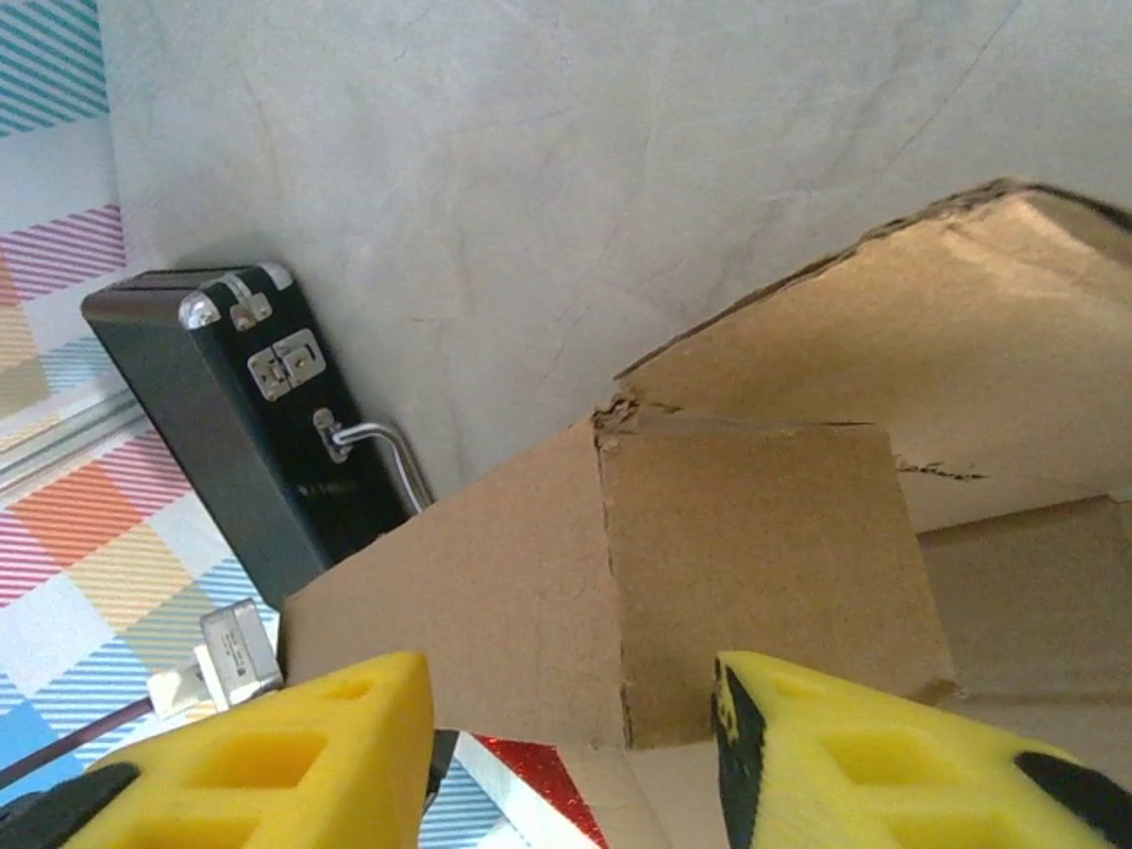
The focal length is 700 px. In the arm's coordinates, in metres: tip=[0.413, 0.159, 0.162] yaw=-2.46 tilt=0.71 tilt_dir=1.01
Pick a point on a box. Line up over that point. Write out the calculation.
Box: pixel (897, 375)
Where the gripper would land: (587, 667)
Gap right in the picture ≈ 0.016 m
Gap up in the picture ≈ 0.024 m
Picture right, in the arm's axes = (cos(yaw), sin(yaw)) = (cos(-2.46), sin(-2.46)) = (-0.777, -0.630)
Picture up, in the arm's axes = (-sin(yaw), cos(yaw)) = (0.630, -0.777)
Move = gap right × picture right + gap up × picture up = 0.016 × (-0.777, -0.630) + 0.024 × (0.630, -0.777) = (0.003, -0.029) m
Goal = tip + move = (0.413, 0.159) + (0.003, -0.029) = (0.416, 0.130) m
Distance to move = √(0.003² + (-0.029)²) = 0.029 m
Lined up already (within 0.02 m)? 0.029 ≥ 0.02, so no
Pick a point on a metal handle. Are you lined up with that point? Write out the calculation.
Metal handle: pixel (414, 487)
Where the gripper would land: (587, 667)
Gap right in the picture ≈ -0.237 m
Gap up in the picture ≈ -0.208 m (measured parallel to the ground, though from here the point appears above the landing spot)
Picture right, in the arm's axes = (cos(yaw), sin(yaw)) = (cos(-2.46), sin(-2.46)) = (-0.777, -0.630)
Picture up, in the arm's axes = (-sin(yaw), cos(yaw)) = (0.630, -0.777)
Move = gap right × picture right + gap up × picture up = -0.237 × (-0.777, -0.630) + (-0.208) × (0.630, -0.777) = (0.053, 0.311) m
Goal = tip + move = (0.413, 0.159) + (0.053, 0.311) = (0.466, 0.470) m
Distance to move = √(0.053² + 0.311²) = 0.315 m
Lined up (within 0.02 m)? 0.315 ≥ 0.02, so no
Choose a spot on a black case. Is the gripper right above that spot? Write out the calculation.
Black case: pixel (221, 352)
Where the gripper would land: (587, 667)
Gap right in the picture ≈ -0.304 m
Gap up in the picture ≈ -0.108 m (measured parallel to the ground, though from here the point appears above the landing spot)
Picture right, in the arm's axes = (cos(yaw), sin(yaw)) = (cos(-2.46), sin(-2.46)) = (-0.777, -0.630)
Picture up, in the arm's axes = (-sin(yaw), cos(yaw)) = (0.630, -0.777)
Move = gap right × picture right + gap up × picture up = -0.304 × (-0.777, -0.630) + (-0.108) × (0.630, -0.777) = (0.168, 0.275) m
Goal = tip + move = (0.413, 0.159) + (0.168, 0.275) = (0.581, 0.434) m
Distance to move = √(0.168² + 0.275²) = 0.322 m
Lined up (within 0.02 m)? 0.322 ≥ 0.02, so no
